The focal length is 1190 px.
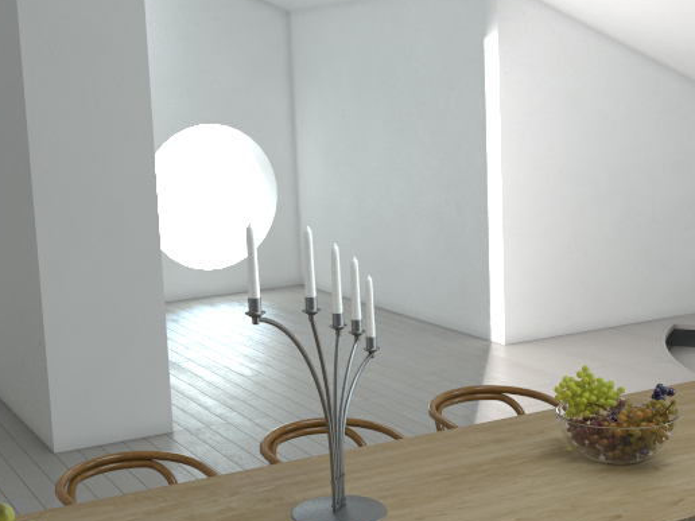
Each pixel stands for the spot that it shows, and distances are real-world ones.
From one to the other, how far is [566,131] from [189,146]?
10.3m

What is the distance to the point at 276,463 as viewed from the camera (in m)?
3.74

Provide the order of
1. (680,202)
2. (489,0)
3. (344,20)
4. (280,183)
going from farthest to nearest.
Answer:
(280,183), (344,20), (680,202), (489,0)

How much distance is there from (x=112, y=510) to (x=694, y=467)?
1.71 metres

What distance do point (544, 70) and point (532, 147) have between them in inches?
21.8

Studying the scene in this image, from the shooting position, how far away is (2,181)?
23.0 ft

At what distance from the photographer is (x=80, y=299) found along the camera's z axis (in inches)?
257

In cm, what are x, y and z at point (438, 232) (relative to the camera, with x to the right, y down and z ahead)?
(71, -22, 939)

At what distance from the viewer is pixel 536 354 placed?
843cm

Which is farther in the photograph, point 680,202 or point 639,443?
point 680,202

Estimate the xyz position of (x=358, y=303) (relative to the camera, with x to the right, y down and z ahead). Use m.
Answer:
(0.03, 0.12, 3.39)

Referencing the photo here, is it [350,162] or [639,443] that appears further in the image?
[350,162]

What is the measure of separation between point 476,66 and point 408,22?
984 millimetres

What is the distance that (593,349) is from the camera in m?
8.52

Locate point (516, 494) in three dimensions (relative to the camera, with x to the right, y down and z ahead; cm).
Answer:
(48, 66, 340)

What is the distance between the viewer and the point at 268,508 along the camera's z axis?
335 centimetres

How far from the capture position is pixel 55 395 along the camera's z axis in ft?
21.4

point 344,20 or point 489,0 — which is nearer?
point 489,0

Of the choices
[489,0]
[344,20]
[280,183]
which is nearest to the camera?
[489,0]

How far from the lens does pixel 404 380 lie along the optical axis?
786 cm

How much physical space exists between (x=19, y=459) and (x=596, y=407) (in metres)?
3.85

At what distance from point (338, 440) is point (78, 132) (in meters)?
3.65

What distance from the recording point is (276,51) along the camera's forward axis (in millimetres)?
11278
